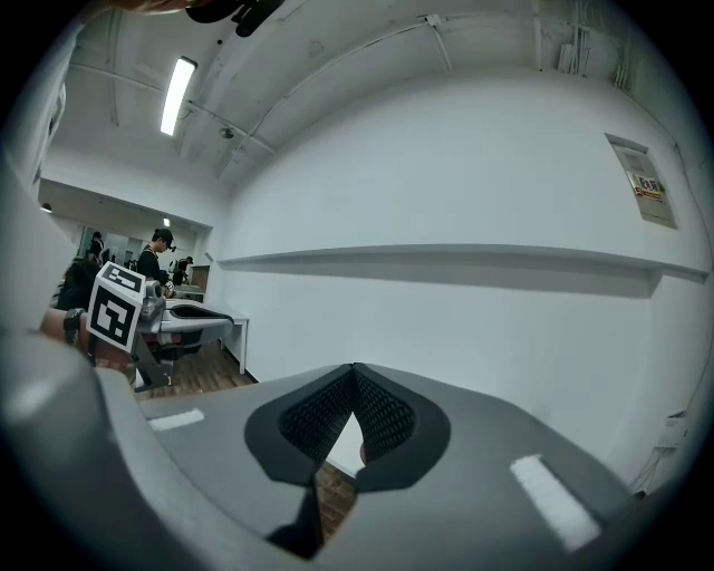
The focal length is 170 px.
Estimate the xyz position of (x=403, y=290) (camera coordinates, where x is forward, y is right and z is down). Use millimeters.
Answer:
(886, 246, 35)

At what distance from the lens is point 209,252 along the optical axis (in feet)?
8.358

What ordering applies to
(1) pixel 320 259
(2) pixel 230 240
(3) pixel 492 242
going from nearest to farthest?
1. (3) pixel 492 242
2. (1) pixel 320 259
3. (2) pixel 230 240

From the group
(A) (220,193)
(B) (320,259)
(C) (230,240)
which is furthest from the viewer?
(A) (220,193)

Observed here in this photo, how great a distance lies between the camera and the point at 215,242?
260.6cm

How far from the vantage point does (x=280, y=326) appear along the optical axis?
143.8 cm

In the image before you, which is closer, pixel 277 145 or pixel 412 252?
pixel 412 252

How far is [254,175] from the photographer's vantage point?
82.42 inches

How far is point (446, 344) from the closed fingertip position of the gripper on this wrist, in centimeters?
80.1

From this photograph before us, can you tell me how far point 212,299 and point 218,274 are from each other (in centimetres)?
48.1

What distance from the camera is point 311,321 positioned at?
122.5 centimetres

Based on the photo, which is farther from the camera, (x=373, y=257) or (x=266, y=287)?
(x=266, y=287)

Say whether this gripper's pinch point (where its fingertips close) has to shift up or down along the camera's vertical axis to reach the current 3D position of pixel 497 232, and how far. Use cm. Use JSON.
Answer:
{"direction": "up", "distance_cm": 25.5}

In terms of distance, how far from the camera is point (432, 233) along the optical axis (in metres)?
0.682

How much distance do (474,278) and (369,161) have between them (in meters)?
0.912

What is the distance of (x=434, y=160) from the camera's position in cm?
70.2

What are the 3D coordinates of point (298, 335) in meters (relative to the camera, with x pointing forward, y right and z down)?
(1.292, -0.477, 0.415)

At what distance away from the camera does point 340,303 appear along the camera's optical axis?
1.100 meters

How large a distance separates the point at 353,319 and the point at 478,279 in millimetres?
726

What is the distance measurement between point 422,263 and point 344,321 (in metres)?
0.593

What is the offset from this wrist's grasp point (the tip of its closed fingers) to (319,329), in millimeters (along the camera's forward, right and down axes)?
(1069, -266, 276)

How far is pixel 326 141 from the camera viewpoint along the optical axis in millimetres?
1221

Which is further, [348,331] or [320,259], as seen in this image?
[320,259]

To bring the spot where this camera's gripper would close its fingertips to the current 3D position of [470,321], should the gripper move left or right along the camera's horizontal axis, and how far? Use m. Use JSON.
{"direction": "right", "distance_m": 0.530}

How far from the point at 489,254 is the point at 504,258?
7.6 cm

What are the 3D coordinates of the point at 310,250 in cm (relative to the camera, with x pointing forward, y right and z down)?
(109.1, -31.2, -22.4)

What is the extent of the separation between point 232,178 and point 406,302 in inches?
146.89
